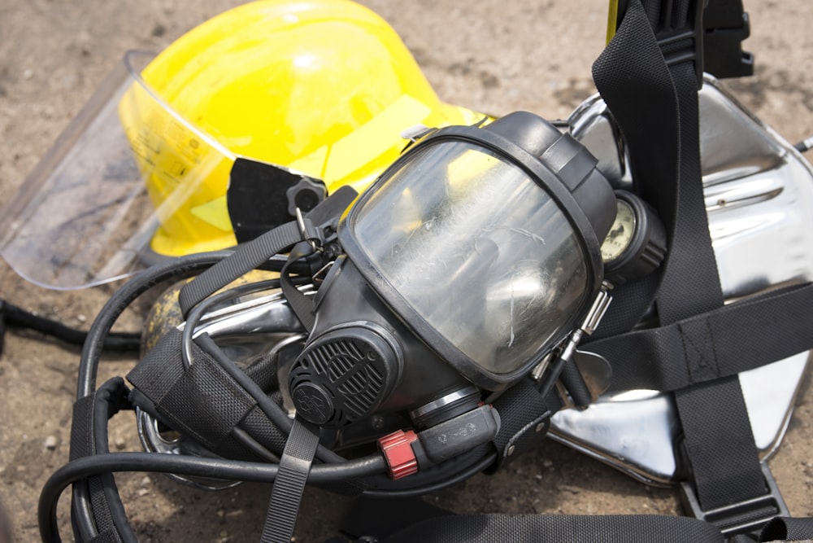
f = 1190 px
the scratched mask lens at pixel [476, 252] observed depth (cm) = 71.5
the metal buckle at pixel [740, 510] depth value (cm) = 82.9
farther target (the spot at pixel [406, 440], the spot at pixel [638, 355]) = spot at pixel [638, 355]
